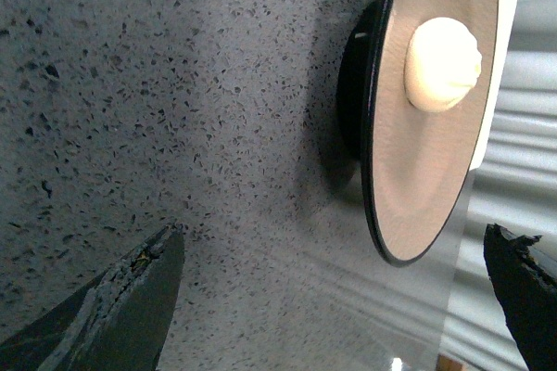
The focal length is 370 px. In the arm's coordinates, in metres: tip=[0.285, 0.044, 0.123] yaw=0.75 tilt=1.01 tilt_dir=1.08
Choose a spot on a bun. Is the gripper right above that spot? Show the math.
Bun: pixel (442, 63)
Where the gripper would land: (168, 187)
Gap right in the picture ≈ 0.150 m
Gap up in the picture ≈ 0.045 m
Picture right, in the arm's axes = (cos(yaw), sin(yaw)) = (cos(0.75), sin(0.75)) = (0.732, 0.682)
Picture up, in the arm's axes = (-sin(yaw), cos(yaw)) = (-0.682, 0.732)
Move = gap right · picture right + gap up · picture up = 0.150 · (0.732, 0.682) + 0.045 · (-0.682, 0.732) = (0.079, 0.135) m
New position = tip + move = (0.285, 0.044) + (0.079, 0.135) = (0.364, 0.179) m
Distance to move = √(0.079² + 0.135²) = 0.156 m
Lined up (within 0.02 m)? 0.156 ≥ 0.02, so no
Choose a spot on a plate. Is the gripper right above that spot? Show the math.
Plate: pixel (436, 194)
Where the gripper would land: (168, 187)
Gap right in the picture ≈ 0.206 m
Gap up in the picture ≈ -0.054 m
Picture right, in the arm's axes = (cos(yaw), sin(yaw)) = (cos(0.75), sin(0.75)) = (0.732, 0.682)
Picture up, in the arm's axes = (-sin(yaw), cos(yaw)) = (-0.682, 0.732)
Move = gap right · picture right + gap up · picture up = 0.206 · (0.732, 0.682) + (-0.054) · (-0.682, 0.732) = (0.188, 0.101) m
New position = tip + move = (0.285, 0.044) + (0.188, 0.101) = (0.473, 0.145) m
Distance to move = √(0.188² + 0.101²) = 0.213 m
Lined up (within 0.02 m)? 0.213 ≥ 0.02, so no
